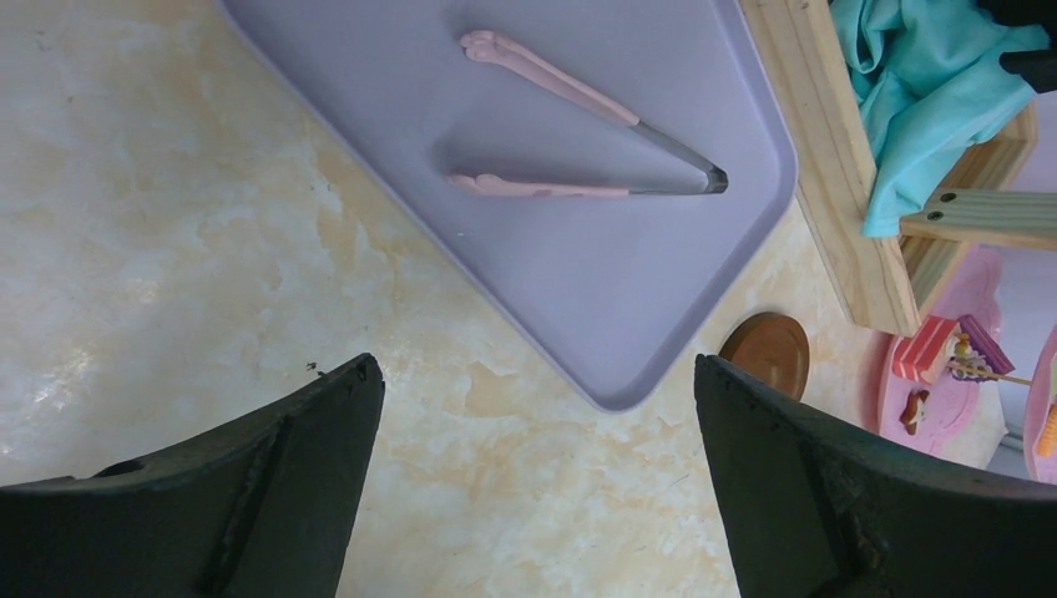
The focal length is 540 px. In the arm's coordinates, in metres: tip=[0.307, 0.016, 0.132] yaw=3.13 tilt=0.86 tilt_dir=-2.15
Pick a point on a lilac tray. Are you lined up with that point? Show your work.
Lilac tray: pixel (607, 273)
Where the gripper would land if lowered straight down: (399, 300)
Gap right in the image ≈ 0.121 m
Gap up in the image ≈ 0.005 m
Image right, in the arm's axes = (cos(yaw), sin(yaw)) = (cos(3.13), sin(3.13)) = (-1.000, 0.012)
Image up, in the arm's axes = (-sin(yaw), cos(yaw)) = (-0.012, -1.000)
Move = gap right × image right + gap up × image up = 0.121 × (-1.000, 0.012) + 0.005 × (-0.012, -1.000) = (-0.121, -0.004) m
Goal = tip + move = (0.307, 0.016) + (-0.121, -0.004) = (0.186, 0.012) m
Length of the move = √((-0.121)² + (-0.004)²) = 0.121 m
Lined up (within 0.02 m)? 0.121 ≥ 0.02, so no
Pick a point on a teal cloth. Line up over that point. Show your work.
Teal cloth: pixel (937, 94)
Where the gripper would land if lowered straight down: (399, 300)
Gap right in the image ≈ 0.314 m
Gap up in the image ≈ 0.113 m
Image right, in the arm's axes = (cos(yaw), sin(yaw)) = (cos(3.13), sin(3.13)) = (-1.000, 0.012)
Image up, in the arm's axes = (-sin(yaw), cos(yaw)) = (-0.012, -1.000)
Move = gap right × image right + gap up × image up = 0.314 × (-1.000, 0.012) + 0.113 × (-0.012, -1.000) = (-0.315, -0.109) m
Goal = tip + move = (0.307, 0.016) + (-0.315, -0.109) = (-0.008, -0.093) m
Length of the move = √((-0.315)² + (-0.109)²) = 0.333 m
Already lined up (within 0.02 m)? 0.333 ≥ 0.02, so no
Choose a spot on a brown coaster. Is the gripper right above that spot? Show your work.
Brown coaster: pixel (764, 348)
Where the gripper would land if lowered straight down: (399, 300)
Gap right in the image ≈ 0.270 m
Gap up in the image ≈ -0.060 m
Image right, in the arm's axes = (cos(yaw), sin(yaw)) = (cos(3.13), sin(3.13)) = (-1.000, 0.012)
Image up, in the arm's axes = (-sin(yaw), cos(yaw)) = (-0.012, -1.000)
Move = gap right × image right + gap up × image up = 0.270 × (-1.000, 0.012) + (-0.060) × (-0.012, -1.000) = (-0.269, 0.063) m
Goal = tip + move = (0.307, 0.016) + (-0.269, 0.063) = (0.038, 0.079) m
Length of the move = √((-0.269)² + 0.063²) = 0.276 m
Lined up (within 0.02 m)? 0.276 ≥ 0.02, so no
